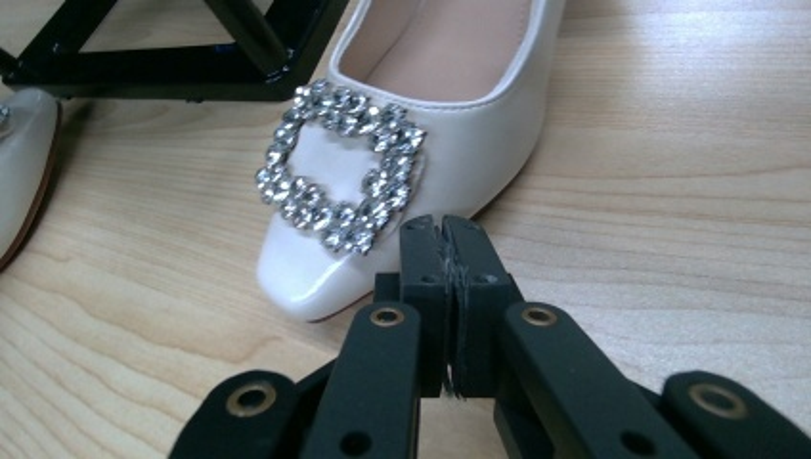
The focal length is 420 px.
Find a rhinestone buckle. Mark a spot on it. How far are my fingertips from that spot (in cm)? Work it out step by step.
Where the fingertips would meet: pixel (437, 253), depth ≈ 11.2 cm
Rhinestone buckle: pixel (347, 224), depth ≈ 11.1 cm
Forward = object depth - fingertip depth = 11.1 - 11.2 = -0.1 cm
Right of the fingertips ≈ -2.4 cm
Down from the fingertips ≈ -0.8 cm
Straight-line distance = √(forward² + right² + down²) = √((-0.1)² + (-2.4)² + (-0.8)²) = 2.5 cm
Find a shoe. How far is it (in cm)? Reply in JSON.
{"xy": [404, 140], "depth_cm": 10.7}
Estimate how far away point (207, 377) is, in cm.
14.9
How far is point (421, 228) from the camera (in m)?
0.103
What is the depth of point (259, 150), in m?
0.193
